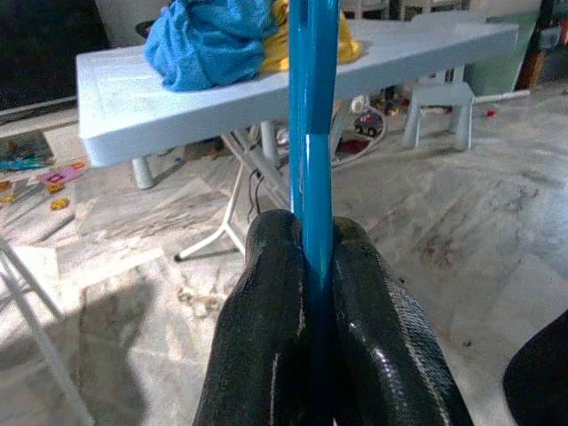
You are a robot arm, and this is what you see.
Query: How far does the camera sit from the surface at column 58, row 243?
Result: approximately 144 cm
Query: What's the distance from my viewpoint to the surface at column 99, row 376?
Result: approximately 94 cm
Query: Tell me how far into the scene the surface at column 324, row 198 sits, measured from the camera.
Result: approximately 8 cm
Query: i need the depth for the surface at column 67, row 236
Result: approximately 147 cm
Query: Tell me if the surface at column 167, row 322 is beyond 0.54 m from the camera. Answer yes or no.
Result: yes
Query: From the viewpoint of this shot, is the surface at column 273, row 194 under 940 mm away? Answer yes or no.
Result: no
